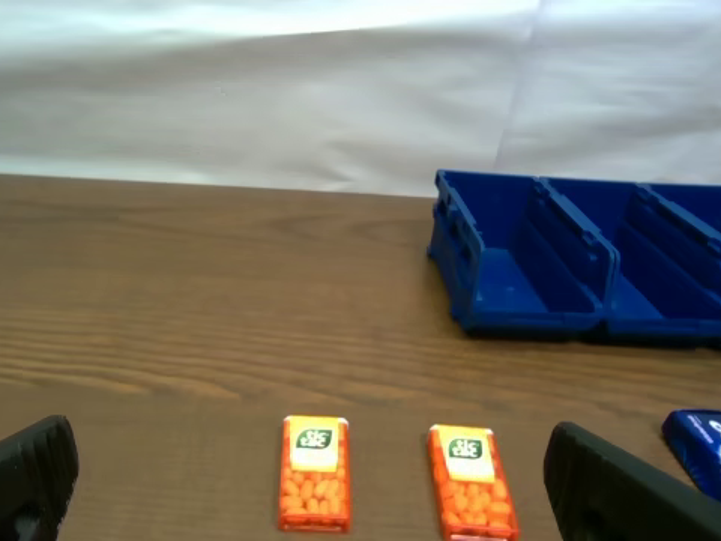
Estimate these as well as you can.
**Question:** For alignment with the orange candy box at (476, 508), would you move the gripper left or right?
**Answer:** Right.

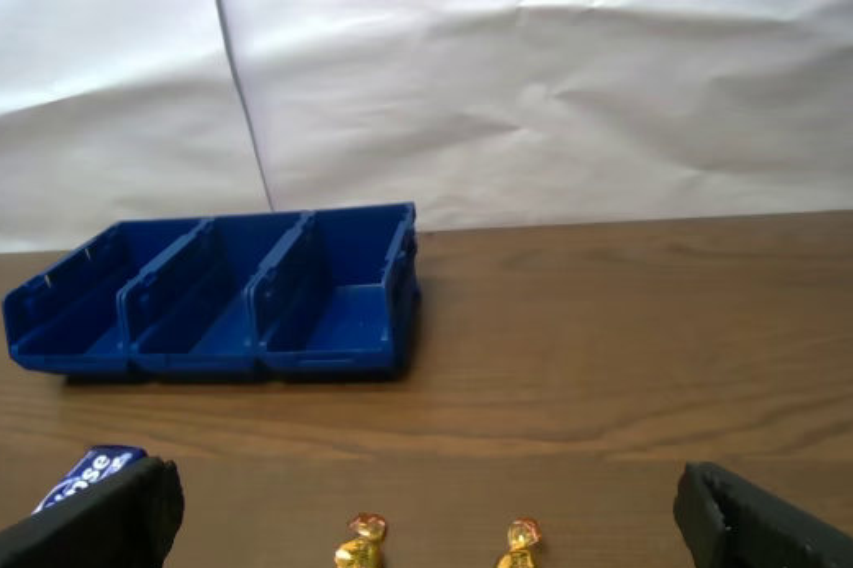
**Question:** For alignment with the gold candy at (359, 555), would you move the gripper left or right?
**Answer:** Left.

